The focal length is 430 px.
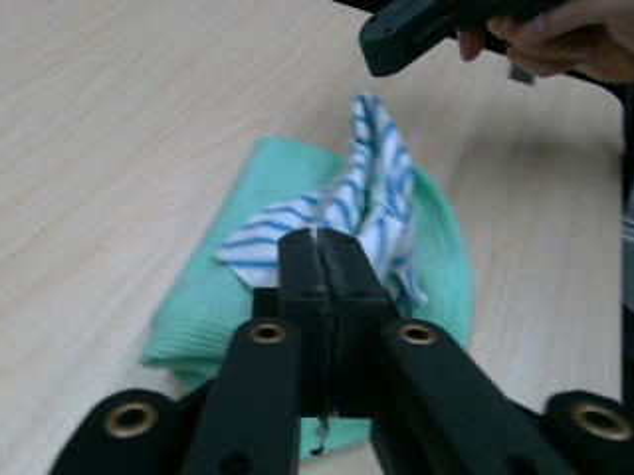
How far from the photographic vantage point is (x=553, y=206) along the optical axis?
28.8 cm

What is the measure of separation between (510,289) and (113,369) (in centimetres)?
20.3

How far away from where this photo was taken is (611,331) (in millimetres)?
234

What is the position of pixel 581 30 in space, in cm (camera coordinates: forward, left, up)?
(22.5, -13.1, 10.3)

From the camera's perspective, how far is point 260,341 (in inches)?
2.68

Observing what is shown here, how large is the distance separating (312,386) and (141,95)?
0.285 meters

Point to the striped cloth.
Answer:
(363, 198)

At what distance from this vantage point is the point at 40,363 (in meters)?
0.173

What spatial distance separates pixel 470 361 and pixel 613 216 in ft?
0.924

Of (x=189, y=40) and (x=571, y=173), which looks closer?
(x=571, y=173)

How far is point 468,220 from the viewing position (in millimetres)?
269

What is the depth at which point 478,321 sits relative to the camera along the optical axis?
0.225 metres

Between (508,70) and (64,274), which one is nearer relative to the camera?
(64,274)

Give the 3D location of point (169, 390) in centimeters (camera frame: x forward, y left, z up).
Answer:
(17.7, 6.3, -6.5)

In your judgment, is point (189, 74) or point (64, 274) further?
point (189, 74)

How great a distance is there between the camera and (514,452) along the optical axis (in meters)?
0.050

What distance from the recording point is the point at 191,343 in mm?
162

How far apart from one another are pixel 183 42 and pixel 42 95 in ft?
0.406
